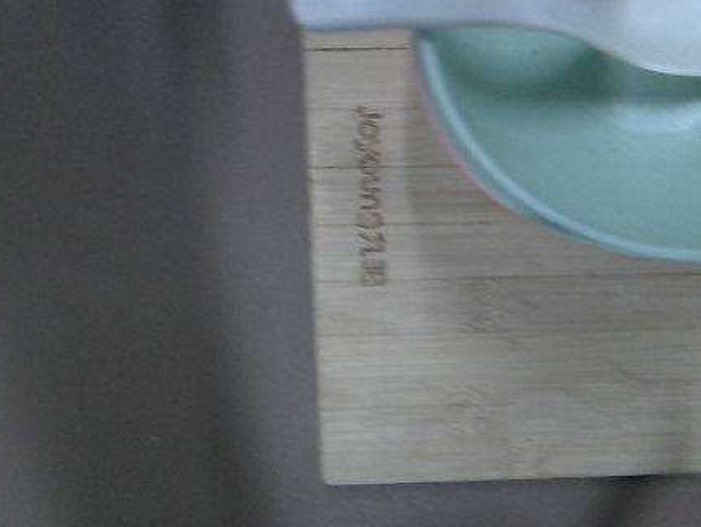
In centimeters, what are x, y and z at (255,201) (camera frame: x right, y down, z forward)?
(-3.9, -2.5, 31.0)

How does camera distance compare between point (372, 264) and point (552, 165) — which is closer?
point (552, 165)

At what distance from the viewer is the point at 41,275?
0.314 meters

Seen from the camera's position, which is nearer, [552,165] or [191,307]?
[552,165]

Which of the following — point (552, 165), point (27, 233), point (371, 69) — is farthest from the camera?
point (27, 233)

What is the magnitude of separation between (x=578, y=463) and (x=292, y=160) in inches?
6.88

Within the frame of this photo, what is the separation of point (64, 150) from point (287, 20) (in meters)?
0.103

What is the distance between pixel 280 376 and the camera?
12.81 inches

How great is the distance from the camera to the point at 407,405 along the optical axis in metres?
0.318

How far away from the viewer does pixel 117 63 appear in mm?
296

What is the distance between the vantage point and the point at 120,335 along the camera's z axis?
0.320 metres

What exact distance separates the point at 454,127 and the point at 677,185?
7.9 cm

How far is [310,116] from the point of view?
0.958 feet

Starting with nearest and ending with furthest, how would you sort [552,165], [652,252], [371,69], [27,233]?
1. [652,252]
2. [552,165]
3. [371,69]
4. [27,233]

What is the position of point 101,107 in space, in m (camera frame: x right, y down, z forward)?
(-0.099, -0.062, 0.300)

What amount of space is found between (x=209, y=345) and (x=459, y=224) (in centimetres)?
11.6

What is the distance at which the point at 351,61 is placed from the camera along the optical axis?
0.288 m

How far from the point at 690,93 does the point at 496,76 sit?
61 millimetres

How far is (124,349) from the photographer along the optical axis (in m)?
0.322

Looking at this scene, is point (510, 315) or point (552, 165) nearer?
point (552, 165)

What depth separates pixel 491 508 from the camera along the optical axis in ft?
1.122

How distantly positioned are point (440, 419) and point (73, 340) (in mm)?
156

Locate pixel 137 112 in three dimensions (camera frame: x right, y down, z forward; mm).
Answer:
(-85, -60, 301)
